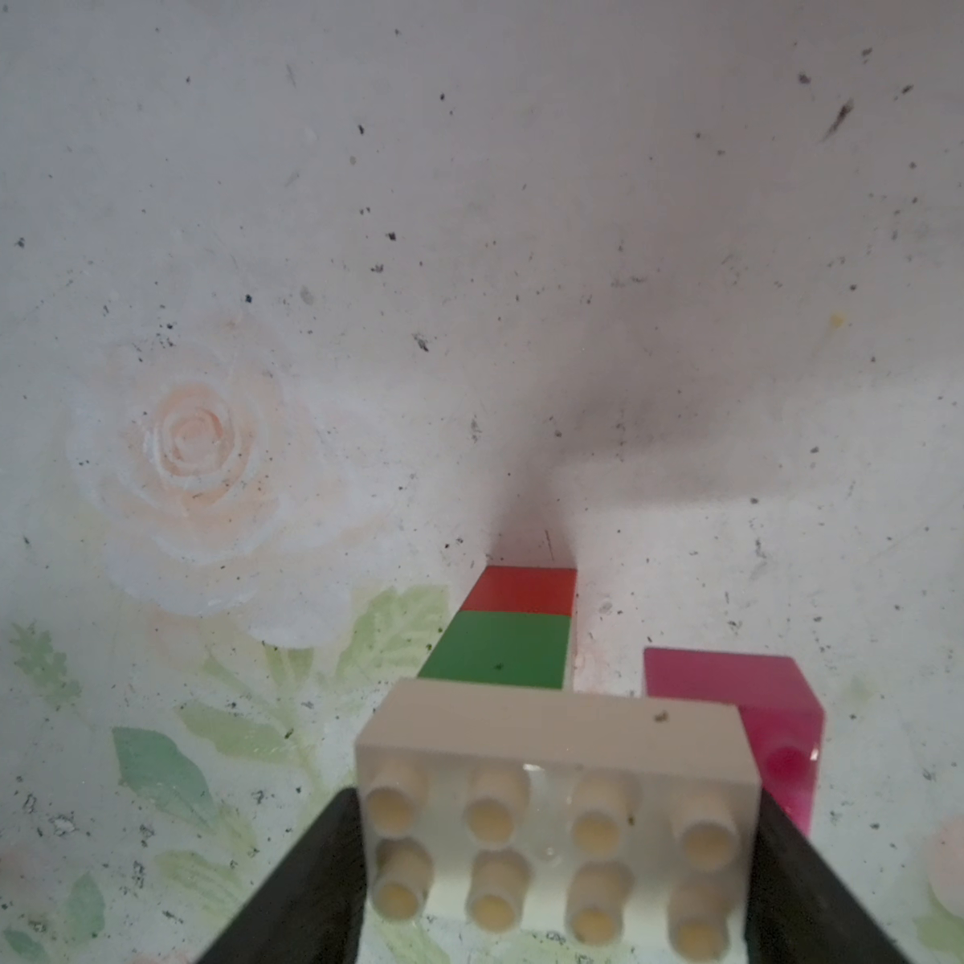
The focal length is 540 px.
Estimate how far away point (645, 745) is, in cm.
8.4
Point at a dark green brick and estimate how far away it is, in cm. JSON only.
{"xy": [521, 634], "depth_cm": 13.7}
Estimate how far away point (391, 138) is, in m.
0.16
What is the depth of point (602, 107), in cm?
15.7
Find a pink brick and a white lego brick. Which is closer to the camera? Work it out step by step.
Pink brick: at (794, 711), depth ≈ 11.0 cm
White lego brick: at (543, 801), depth ≈ 8.2 cm
Compare the depths: 8.2 < 11.0
Closer: white lego brick
